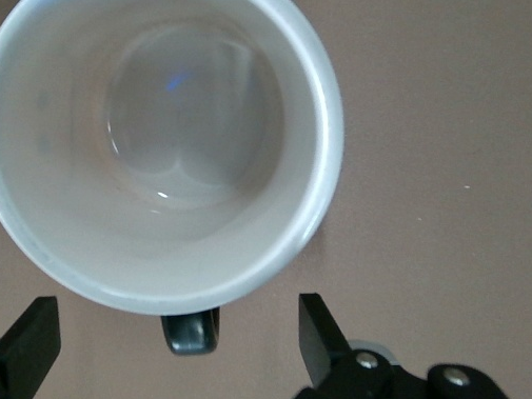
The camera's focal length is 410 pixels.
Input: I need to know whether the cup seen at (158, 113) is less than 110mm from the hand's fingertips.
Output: yes
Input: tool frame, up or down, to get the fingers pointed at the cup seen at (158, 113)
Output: up
